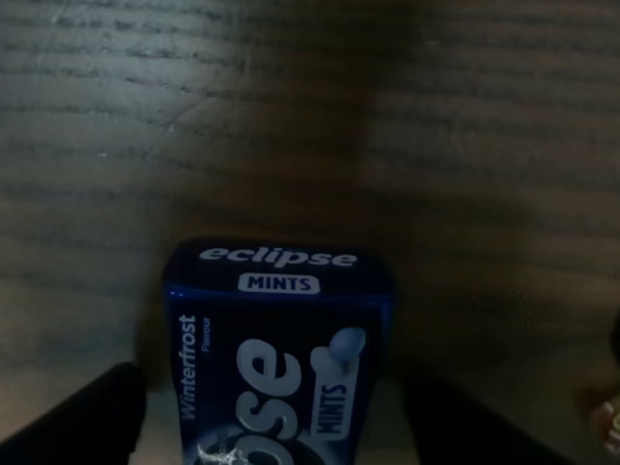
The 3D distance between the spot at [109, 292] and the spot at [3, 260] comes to 23 millimeters.
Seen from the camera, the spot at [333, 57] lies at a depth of 77 millimeters.
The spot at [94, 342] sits 93 millimeters from the camera.
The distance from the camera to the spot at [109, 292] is 90 millimeters.
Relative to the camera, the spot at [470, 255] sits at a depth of 91 millimeters.
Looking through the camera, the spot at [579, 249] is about 92 millimeters away.
